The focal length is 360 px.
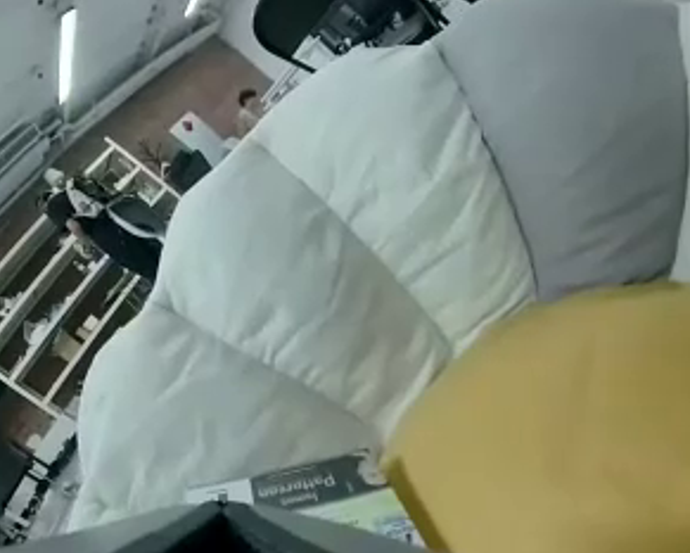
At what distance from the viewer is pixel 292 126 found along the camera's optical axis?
1.655 ft

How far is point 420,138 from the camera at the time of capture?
1.461 ft

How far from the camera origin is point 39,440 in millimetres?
3065

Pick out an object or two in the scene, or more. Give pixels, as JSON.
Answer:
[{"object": "book", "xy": [285, 494]}]

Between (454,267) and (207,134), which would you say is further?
(207,134)

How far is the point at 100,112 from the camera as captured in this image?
14.355ft

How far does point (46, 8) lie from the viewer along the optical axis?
2.578m

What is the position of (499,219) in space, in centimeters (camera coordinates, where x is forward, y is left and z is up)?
(44.1, -18.2, 6.7)

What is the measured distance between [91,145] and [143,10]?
2202 millimetres

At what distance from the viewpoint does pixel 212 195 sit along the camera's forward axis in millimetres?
484

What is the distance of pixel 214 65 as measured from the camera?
5.616 m

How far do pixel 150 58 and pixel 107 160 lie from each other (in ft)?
6.998

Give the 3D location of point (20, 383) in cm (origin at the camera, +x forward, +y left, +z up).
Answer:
(298.2, 378.2, -122.3)

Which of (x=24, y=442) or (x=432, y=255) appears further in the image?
(x=24, y=442)

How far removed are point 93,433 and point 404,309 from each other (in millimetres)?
415

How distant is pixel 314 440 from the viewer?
39.0cm

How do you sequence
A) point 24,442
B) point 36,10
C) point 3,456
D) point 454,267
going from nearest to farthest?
point 454,267
point 3,456
point 36,10
point 24,442

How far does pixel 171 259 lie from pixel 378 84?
1.190 feet
